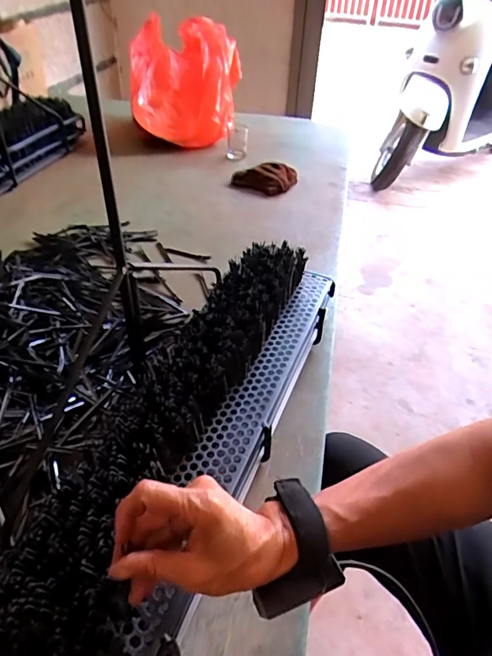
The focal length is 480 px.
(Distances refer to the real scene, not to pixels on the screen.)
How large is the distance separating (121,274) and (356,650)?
866 millimetres

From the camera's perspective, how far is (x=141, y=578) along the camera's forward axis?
1.040 feet

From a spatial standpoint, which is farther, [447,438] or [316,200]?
[316,200]

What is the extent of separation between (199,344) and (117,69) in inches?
71.80

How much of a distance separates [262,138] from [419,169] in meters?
1.486

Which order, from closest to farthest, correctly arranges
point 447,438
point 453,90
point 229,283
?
1. point 447,438
2. point 229,283
3. point 453,90

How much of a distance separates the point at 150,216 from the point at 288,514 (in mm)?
748

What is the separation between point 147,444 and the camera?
1.374 feet

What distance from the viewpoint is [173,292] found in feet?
2.537

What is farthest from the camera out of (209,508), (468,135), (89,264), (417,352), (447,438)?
(468,135)

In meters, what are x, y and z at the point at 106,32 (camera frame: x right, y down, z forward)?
(-0.528, -1.119, 1.814)

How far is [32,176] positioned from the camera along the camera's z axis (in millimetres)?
1079

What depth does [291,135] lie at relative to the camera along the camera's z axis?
1287 millimetres

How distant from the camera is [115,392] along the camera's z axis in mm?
597

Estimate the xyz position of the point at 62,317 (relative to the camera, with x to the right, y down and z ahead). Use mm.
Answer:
(-255, -15, 667)

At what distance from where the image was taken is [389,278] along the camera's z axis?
1.808 meters

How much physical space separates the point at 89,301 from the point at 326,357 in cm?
37.0

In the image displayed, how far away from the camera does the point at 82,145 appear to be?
1.222 m

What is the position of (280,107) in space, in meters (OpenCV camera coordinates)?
(0.151, -0.972, 2.113)

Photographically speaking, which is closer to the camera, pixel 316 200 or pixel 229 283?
pixel 229 283

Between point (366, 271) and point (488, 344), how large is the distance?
49.7cm

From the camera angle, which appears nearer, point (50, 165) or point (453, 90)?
point (50, 165)

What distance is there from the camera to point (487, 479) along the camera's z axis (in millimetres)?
356
